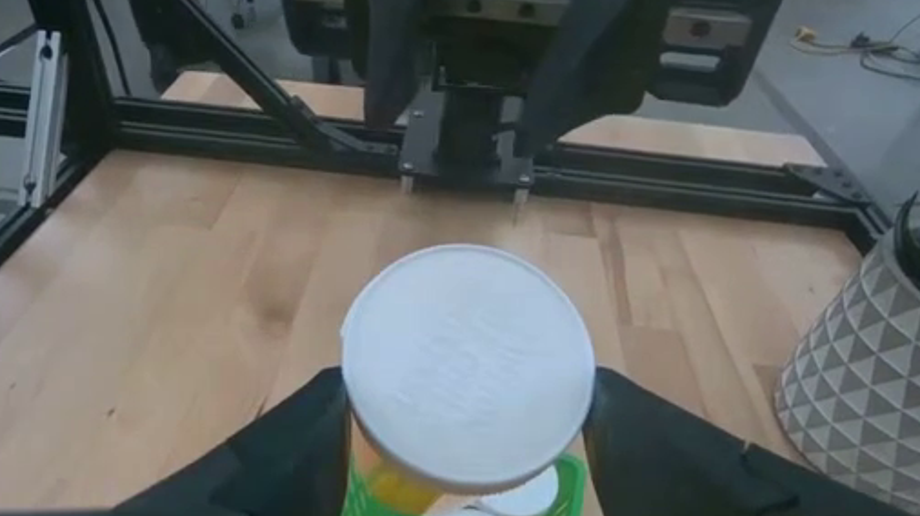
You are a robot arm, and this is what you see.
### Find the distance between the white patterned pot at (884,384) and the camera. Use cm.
~31.0 cm.

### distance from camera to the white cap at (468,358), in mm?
~103 mm.

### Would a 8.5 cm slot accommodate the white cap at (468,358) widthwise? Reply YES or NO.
YES.

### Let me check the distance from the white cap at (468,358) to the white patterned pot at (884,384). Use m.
~0.321 m.

